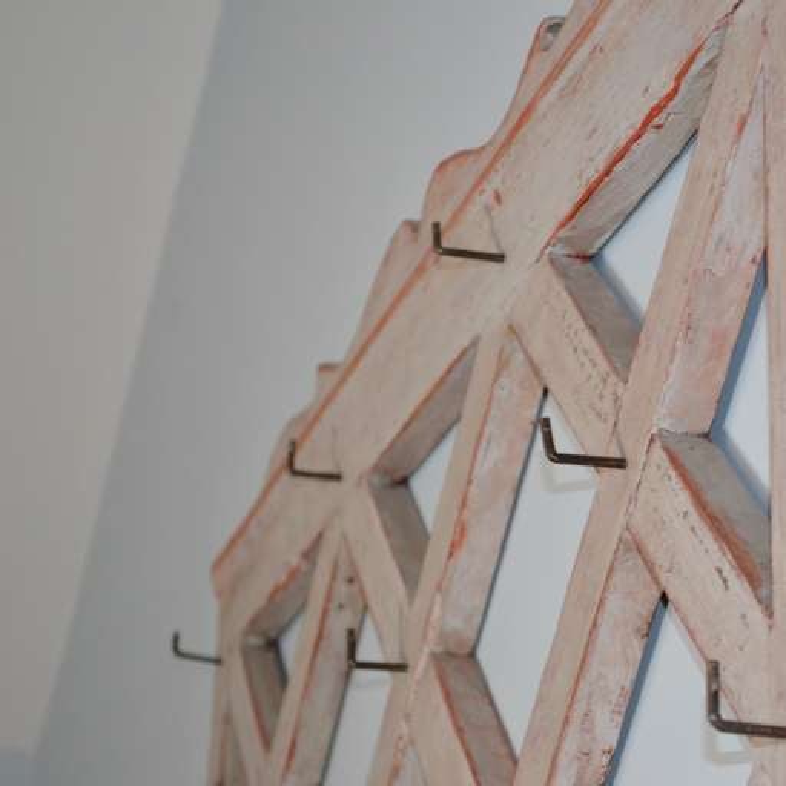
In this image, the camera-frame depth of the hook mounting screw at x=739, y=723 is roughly 67 cm.
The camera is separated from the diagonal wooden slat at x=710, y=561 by 72 cm.
